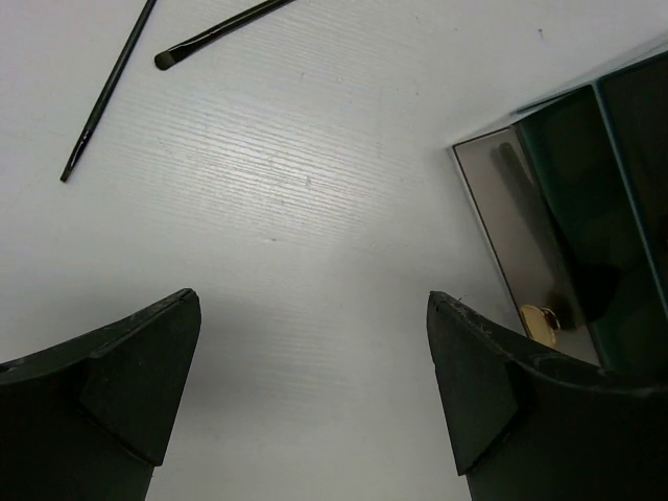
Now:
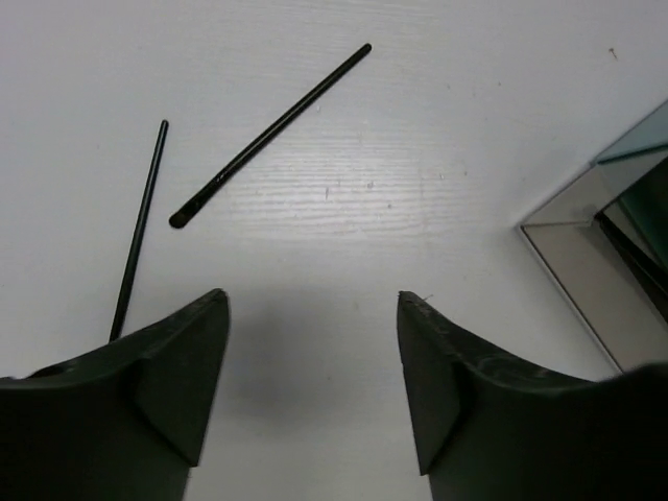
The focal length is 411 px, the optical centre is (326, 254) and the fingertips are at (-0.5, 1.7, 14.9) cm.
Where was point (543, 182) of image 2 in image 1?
[475, 117]
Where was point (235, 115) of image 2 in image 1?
out of view
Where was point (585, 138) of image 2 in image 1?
[512, 92]
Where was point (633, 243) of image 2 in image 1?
[529, 180]
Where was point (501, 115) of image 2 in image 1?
[452, 54]
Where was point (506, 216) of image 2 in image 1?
[443, 137]
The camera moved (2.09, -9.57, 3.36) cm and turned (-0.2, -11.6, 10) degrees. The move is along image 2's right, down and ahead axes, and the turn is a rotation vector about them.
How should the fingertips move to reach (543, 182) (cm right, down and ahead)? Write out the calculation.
In image 1: (475, 117)
Lens distortion: small
Without the rotation = (475, 117) rotated by (0.2, 11.6, -10) degrees = (548, 68)
Disparity in y = 68 - 182 = -114 px
Pixels from centre = 68 - 254 = -186 px
Depth = (focal length * move down - pixels from centre * move ahead) / disparity = (411 * (-9.57) - (-186) * 3.36) / (-114) = (-3933.27 - (-624.96)) / (-114) = -3308.31 / (-114) = 29.0 cm
Right of the camera = (x - centre x) * depth / focal length = (543 - 326) * 29.0 / 411 = 15.3 cm
Down from the camera = (y - centre y) * depth / focal length = (182 - 254) * 29.0 / 411 = -5.1 cm
From the fingertips = (right, down, depth) - fingertips = (15.3, -5.1, 29.0) - (-0.5, 1.7, 14.9) = (15.8, -6.8, 14.1) cm
Between the fingers? no
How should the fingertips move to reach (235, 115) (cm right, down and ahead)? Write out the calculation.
In image 1: out of view, so can't triangulate
Depth: about 26.8 cm
Right of the camera = (x - centre x) * depth / focal length = (235 - 326) * 26.8 / 411 = -5.9 cm
Down from the camera = (y - centre y) * depth / focal length = (115 - 254) * 26.8 / 411 = -9.1 cm
From the fingertips = (right, down, depth) - fingertips = (-5.9, -9.1, 26.8) - (-0.5, 1.7, 14.9) = (-5.4, -10.8, 11.9) cm
Between the fingers? no
